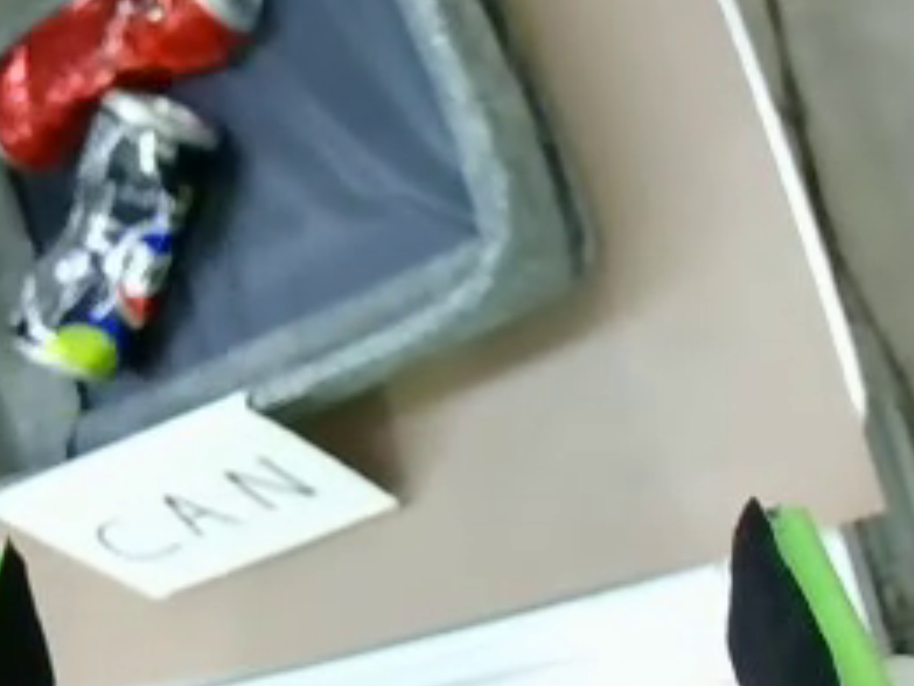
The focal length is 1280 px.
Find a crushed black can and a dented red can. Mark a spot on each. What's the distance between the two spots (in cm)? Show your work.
Crushed black can: at (113, 232), depth ~ 50.4 cm
Dented red can: at (113, 40), depth ~ 50.9 cm
Difference across the image ~ 7.9 cm
Depth difference = 50.9 - 50.4 = 0.5 cm
Total distance = sqrt(difference across the image**2 + depth difference**2) = sqrt(7.9**2 + 0.5**2) = 7.9 cm
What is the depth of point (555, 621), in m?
0.583
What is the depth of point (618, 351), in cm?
45.0
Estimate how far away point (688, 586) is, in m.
0.554
